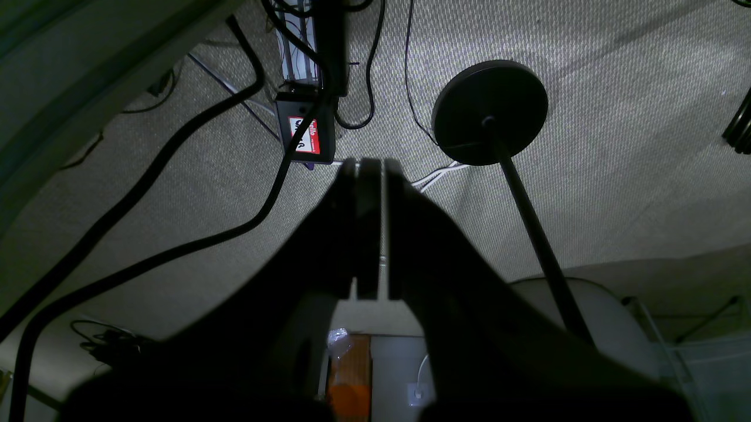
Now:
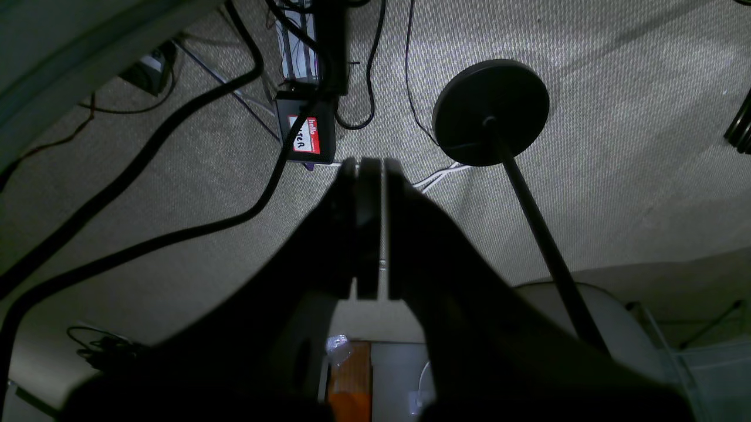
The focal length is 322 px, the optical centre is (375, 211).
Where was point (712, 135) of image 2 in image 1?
[710, 134]
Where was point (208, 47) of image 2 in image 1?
[208, 47]
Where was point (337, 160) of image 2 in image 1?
[336, 159]
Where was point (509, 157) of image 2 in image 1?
[507, 157]
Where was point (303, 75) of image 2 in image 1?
[302, 76]
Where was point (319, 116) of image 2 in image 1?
[319, 117]
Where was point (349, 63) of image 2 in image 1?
[349, 64]
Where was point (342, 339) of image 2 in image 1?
[343, 332]
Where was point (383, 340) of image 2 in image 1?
[383, 334]
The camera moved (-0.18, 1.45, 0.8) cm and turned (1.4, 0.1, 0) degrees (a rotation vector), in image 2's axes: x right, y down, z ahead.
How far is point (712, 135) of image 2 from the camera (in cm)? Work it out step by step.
Match in image 1: (710, 134)
Lens distortion: small
Corrected for the turn = (710, 134) rotated by (-1.4, -0.1, 0) degrees = (707, 142)
Parallax in y = 142 - 135 = 7 px, too small to triangulate
Depth by eye: about 68.8 cm
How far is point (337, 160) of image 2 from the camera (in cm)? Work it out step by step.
Match in image 1: (336, 159)
Lens distortion: small
Corrected for the turn = (336, 159) rotated by (-1.4, -0.1, 0) degrees = (336, 167)
Parallax in y = 167 - 160 = 7 px, too small to triangulate
Depth by eye: about 76.3 cm
